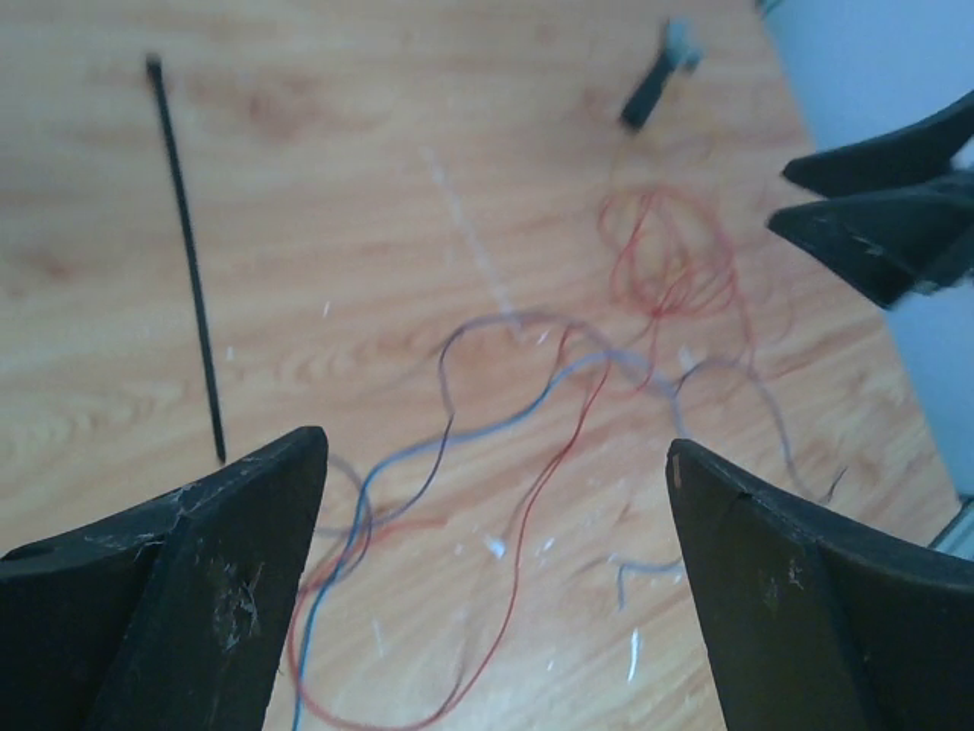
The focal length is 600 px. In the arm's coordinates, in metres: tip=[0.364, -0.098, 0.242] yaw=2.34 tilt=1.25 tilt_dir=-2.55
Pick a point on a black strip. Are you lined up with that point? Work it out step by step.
Black strip: pixel (154, 64)
Going straight down, the gripper lands at: (313, 513)
Error right in the picture ≈ -0.129 m
Error up in the picture ≈ 0.256 m
Picture right, in the arm's axes = (cos(yaw), sin(yaw)) = (cos(2.34), sin(2.34)) = (-0.696, 0.718)
Picture up, in the arm's axes = (-sin(yaw), cos(yaw)) = (-0.718, -0.696)
Move = error right * picture right + error up * picture up = -0.129 * (-0.696, 0.718) + 0.256 * (-0.718, -0.696) = (-0.094, -0.271) m
Goal = tip + move = (0.364, -0.098) + (-0.094, -0.271) = (0.270, -0.369) m
Length of the move = sqrt((-0.094)^2 + (-0.271)^2) = 0.287 m
Lined up (within 0.02 m)? 0.287 >= 0.02, so no
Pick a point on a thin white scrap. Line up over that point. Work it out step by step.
Thin white scrap: pixel (633, 643)
Going straight down, the gripper lands at: (313, 513)
Error right in the picture ≈ 0.242 m
Error up in the picture ≈ -0.077 m
Picture right, in the arm's axes = (cos(yaw), sin(yaw)) = (cos(2.34), sin(2.34)) = (-0.696, 0.718)
Picture up, in the arm's axes = (-sin(yaw), cos(yaw)) = (-0.718, -0.696)
Move = error right * picture right + error up * picture up = 0.242 * (-0.696, 0.718) + (-0.077) * (-0.718, -0.696) = (-0.113, 0.227) m
Goal = tip + move = (0.364, -0.098) + (-0.113, 0.227) = (0.251, 0.129) m
Length of the move = sqrt((-0.113)^2 + 0.227^2) = 0.254 m
Lined up before the move (within 0.02 m)? 0.254 >= 0.02, so no
